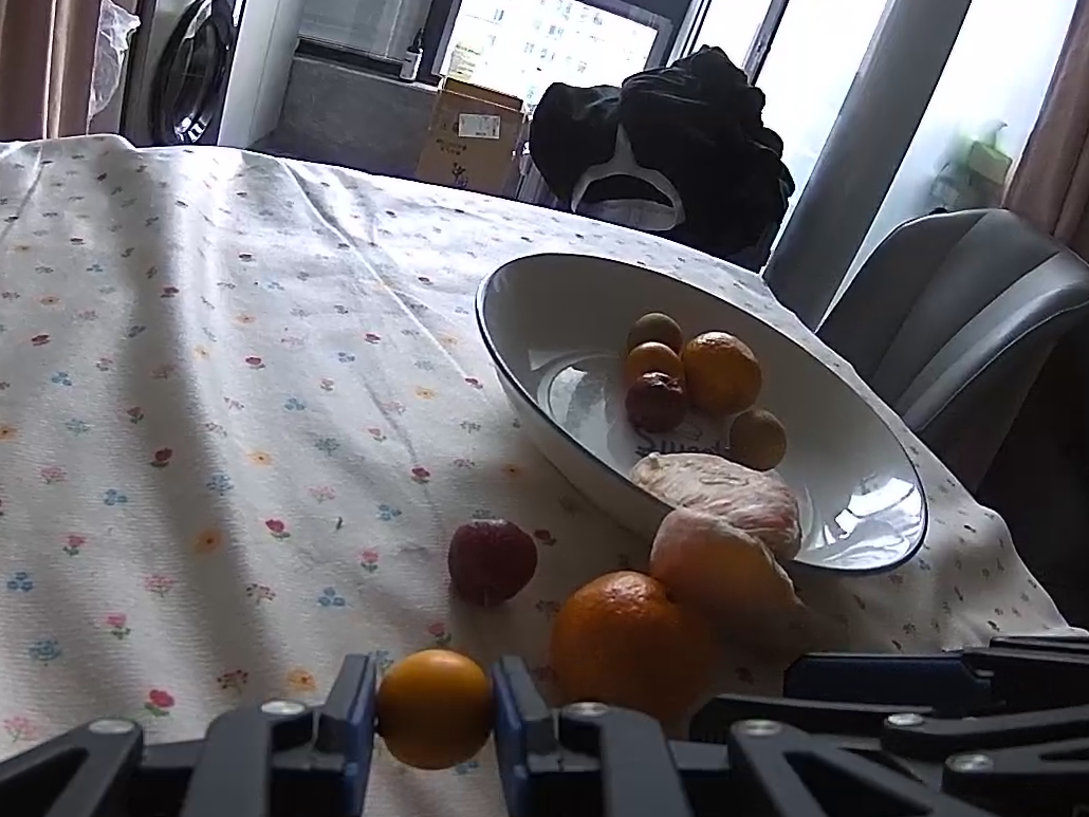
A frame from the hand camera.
grip width for the small red fruit at (492, 557)	1 inch
closest to lens, the small red fruit at (492, 557) or the white plate	The small red fruit
